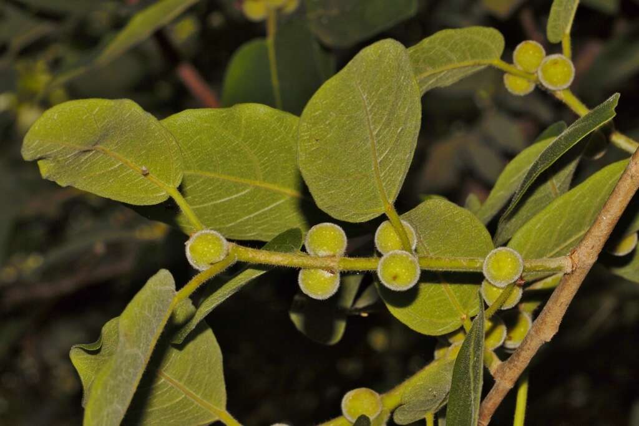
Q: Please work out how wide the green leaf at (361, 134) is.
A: 2.7 centimetres.
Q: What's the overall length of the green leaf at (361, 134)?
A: 4.3 centimetres.
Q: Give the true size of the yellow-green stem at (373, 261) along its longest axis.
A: 7.7 centimetres.
